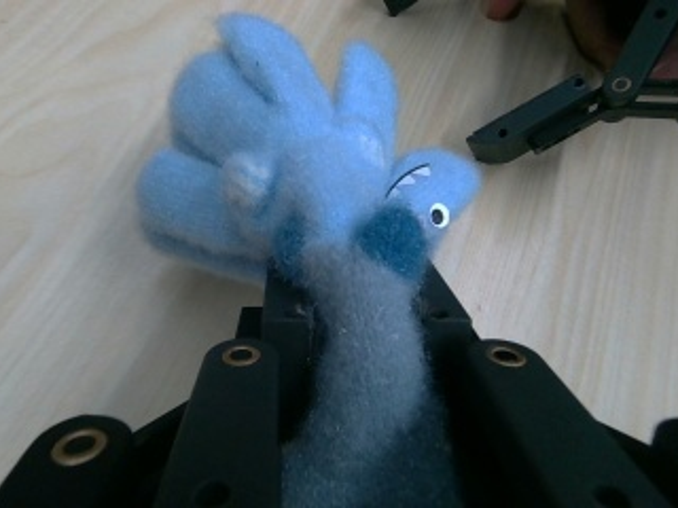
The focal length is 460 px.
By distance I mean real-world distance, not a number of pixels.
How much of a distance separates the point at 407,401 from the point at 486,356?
0.047 ft

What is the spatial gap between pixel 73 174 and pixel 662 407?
209 millimetres

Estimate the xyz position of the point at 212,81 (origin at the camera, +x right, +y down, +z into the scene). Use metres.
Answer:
(-0.030, -0.041, 0.106)

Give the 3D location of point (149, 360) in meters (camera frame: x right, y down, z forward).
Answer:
(-0.053, 0.030, 0.123)

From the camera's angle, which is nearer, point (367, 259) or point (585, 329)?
point (367, 259)

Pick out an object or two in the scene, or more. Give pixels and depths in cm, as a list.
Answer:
- fuzzy blue glove (301, 191): 9.5 cm

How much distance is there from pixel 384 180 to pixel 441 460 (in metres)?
0.07

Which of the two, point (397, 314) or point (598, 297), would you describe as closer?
point (397, 314)

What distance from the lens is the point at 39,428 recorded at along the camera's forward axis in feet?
0.36

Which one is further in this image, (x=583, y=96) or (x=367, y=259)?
(x=583, y=96)

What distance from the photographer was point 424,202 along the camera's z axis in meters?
0.12

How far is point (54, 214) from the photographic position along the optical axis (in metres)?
0.13

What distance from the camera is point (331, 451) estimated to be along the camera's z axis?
7.1cm

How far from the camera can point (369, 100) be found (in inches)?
4.90

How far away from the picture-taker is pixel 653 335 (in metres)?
0.17

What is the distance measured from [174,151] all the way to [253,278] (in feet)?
0.12

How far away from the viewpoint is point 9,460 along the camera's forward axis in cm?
10.6

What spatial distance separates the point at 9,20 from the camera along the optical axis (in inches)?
6.11
